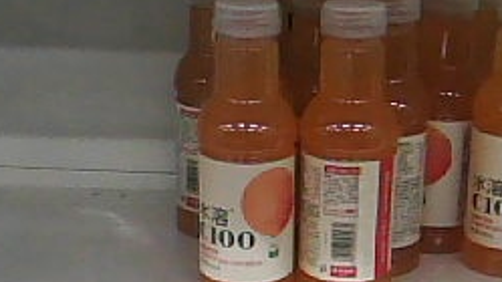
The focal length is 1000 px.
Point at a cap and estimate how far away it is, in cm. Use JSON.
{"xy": [347, 17], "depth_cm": 59.2}
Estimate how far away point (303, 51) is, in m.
0.630
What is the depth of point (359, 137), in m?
0.608
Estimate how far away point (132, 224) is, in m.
0.780
